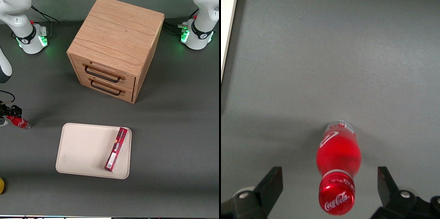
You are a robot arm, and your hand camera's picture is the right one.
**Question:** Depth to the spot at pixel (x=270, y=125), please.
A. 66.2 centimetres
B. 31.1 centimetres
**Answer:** B

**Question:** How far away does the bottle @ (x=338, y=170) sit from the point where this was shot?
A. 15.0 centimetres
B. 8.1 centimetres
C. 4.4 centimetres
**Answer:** A

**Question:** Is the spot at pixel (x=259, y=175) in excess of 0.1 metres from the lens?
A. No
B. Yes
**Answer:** B

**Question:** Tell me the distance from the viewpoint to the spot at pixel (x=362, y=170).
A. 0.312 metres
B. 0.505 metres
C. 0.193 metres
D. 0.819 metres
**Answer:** A

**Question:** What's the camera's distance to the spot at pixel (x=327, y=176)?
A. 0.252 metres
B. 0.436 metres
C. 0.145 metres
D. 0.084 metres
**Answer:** C

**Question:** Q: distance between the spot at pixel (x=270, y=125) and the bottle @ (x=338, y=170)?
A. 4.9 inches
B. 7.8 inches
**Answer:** B

